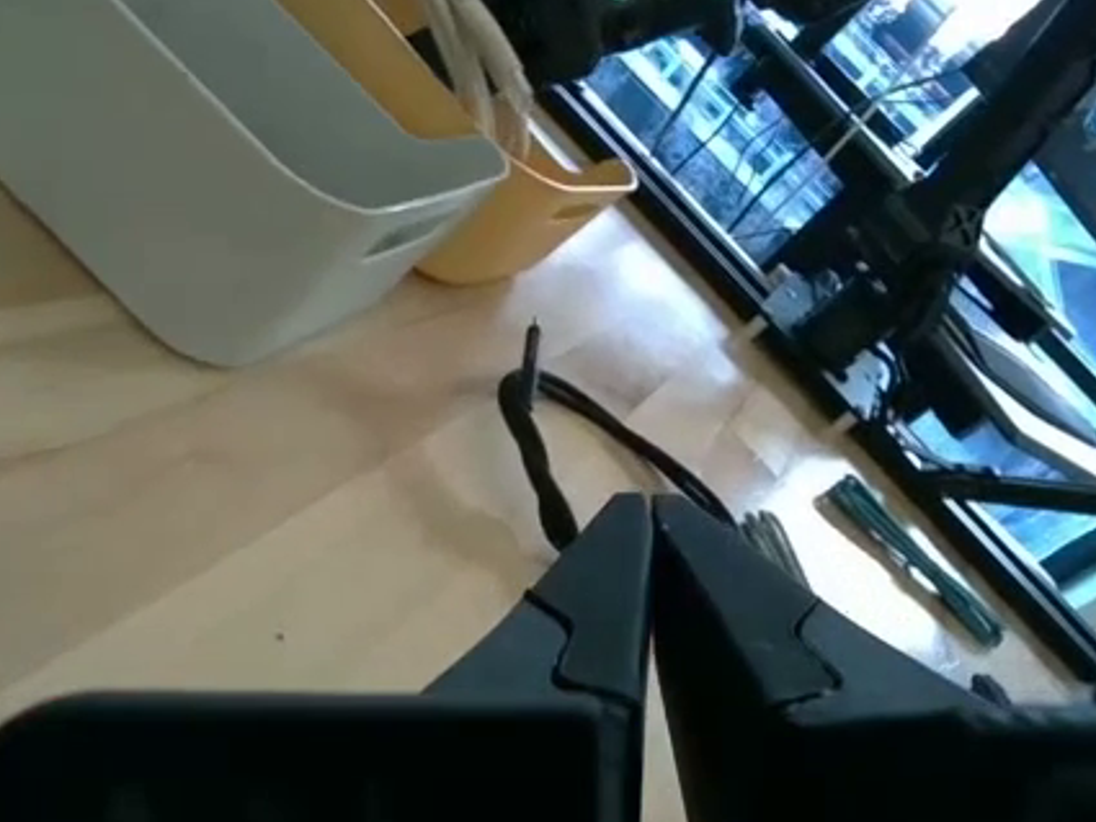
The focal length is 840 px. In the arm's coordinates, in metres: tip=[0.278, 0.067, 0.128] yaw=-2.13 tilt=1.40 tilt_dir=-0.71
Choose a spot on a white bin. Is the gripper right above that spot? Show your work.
White bin: pixel (78, 29)
Where the gripper would land: below the image
Error right in the image ≈ -0.129 m
Error up in the image ≈ 0.159 m
Image right, in the arm's axes = (cos(yaw), sin(yaw)) = (cos(-2.13), sin(-2.13)) = (-0.531, -0.848)
Image up, in the arm's axes = (-sin(yaw), cos(yaw)) = (0.848, -0.531)
Move = error right × image right + error up × image up = -0.129 × (-0.531, -0.848) + 0.159 × (0.848, -0.531) = (0.203, 0.025) m
Goal = tip + move = (0.278, 0.067) + (0.203, 0.025) = (0.481, 0.092) m
Length of the move = √(0.203² + 0.025²) = 0.205 m
Lined up (within 0.02 m)? 0.205 ≥ 0.02, so no
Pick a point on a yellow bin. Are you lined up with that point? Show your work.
Yellow bin: pixel (548, 197)
Where the gripper would land: below the image
Error right in the image ≈ 0.025 m
Error up in the image ≈ 0.279 m
Image right, in the arm's axes = (cos(yaw), sin(yaw)) = (cos(-2.13), sin(-2.13)) = (-0.531, -0.848)
Image up, in the arm's axes = (-sin(yaw), cos(yaw)) = (0.848, -0.531)
Move = error right × image right + error up × image up = 0.025 × (-0.531, -0.848) + 0.279 × (0.848, -0.531) = (0.223, -0.169) m
Goal = tip + move = (0.278, 0.067) + (0.223, -0.169) = (0.501, -0.102) m
Length of the move = √(0.223² + (-0.169)²) = 0.280 m
Lined up (within 0.02 m)? 0.280 ≥ 0.02, so no
